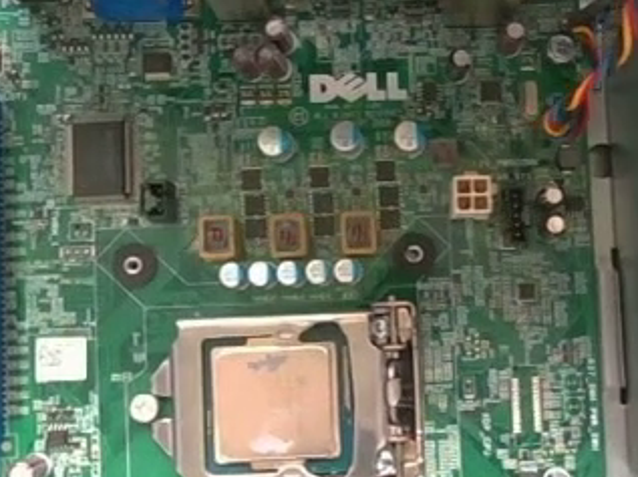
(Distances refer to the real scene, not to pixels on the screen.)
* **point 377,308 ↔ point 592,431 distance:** 7cm
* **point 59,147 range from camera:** 23cm
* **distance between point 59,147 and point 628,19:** 15cm
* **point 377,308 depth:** 21cm
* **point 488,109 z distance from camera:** 22cm
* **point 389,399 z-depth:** 21cm
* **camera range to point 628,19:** 14cm
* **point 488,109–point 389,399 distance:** 8cm
